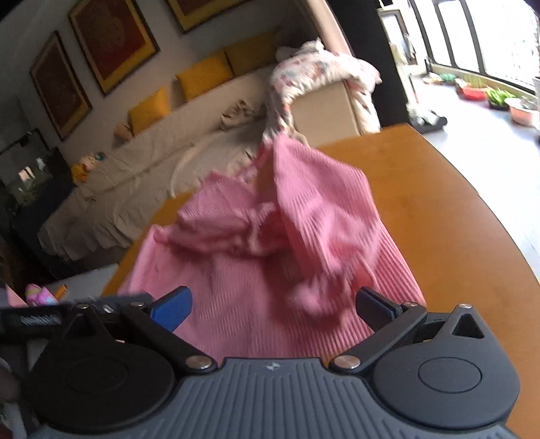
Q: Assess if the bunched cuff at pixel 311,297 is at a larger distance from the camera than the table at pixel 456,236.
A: No
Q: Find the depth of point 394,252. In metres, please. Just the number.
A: 0.189
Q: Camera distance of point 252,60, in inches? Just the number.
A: 51.1
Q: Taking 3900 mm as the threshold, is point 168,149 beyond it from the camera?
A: No
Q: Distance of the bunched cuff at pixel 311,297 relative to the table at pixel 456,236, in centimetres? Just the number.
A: 15.4
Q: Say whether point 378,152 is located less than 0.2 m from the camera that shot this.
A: No
